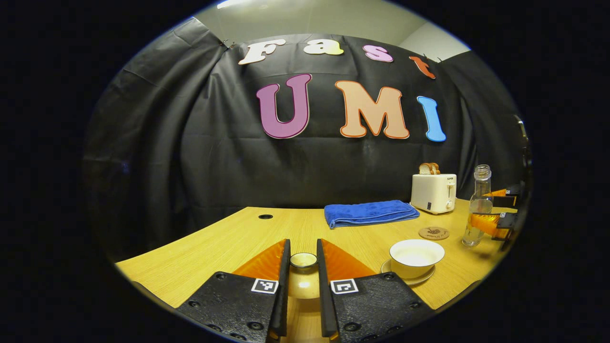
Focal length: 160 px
How far does the wooden table @ (229, 243) lie from the point of view of this shot in cm?
Answer:
30.2cm
How far does the white toaster @ (433, 192) lie from the point of view of this shot in cm?
Answer:
40.6cm
How far does the point at (365, 186) lie from the point of view of this shot in cm?
Answer:
63.3cm
How far does the folded blue towel @ (371, 212) lie from the point of view of this shot in cm?
Answer:
51.3cm
How far does the point at (278, 125) lie from the point of view of this shot in cm?
Answer:
64.2cm
How far does the point at (384, 165) lie from the point of view of this shot in cm?
Answer:
61.2cm
